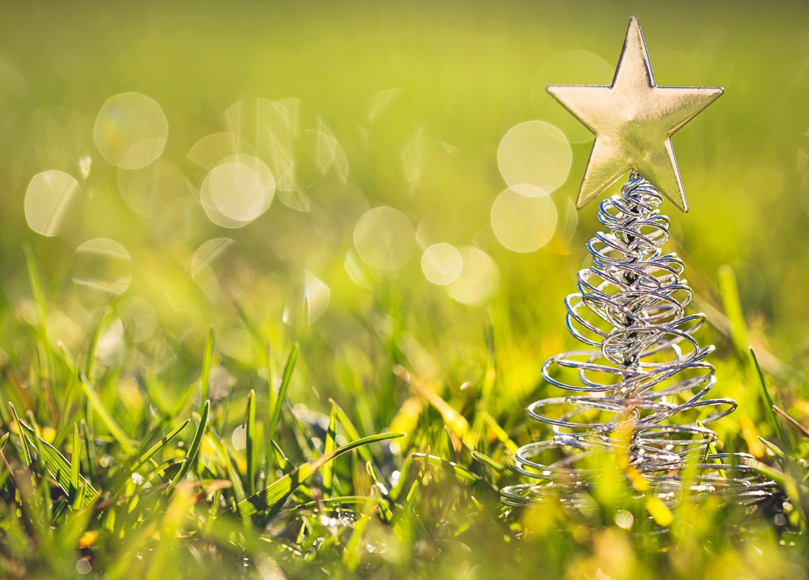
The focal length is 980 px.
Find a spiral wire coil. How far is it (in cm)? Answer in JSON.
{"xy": [632, 373], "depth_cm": 20.7}
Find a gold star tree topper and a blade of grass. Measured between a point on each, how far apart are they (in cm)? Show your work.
Gold star tree topper: at (633, 122), depth ≈ 21.0 cm
Blade of grass: at (300, 477), depth ≈ 21.1 cm
Gap in the image plane ≈ 10.5 cm
Depth gap = 21.1 - 21.0 = 0.1 cm
Distance = √(gap in the image plane² + depth gap²) = √(10.5² + 0.1²) = 10.5 cm
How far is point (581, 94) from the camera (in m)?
0.21
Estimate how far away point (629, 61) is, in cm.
20.8
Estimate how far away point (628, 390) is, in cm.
21.5
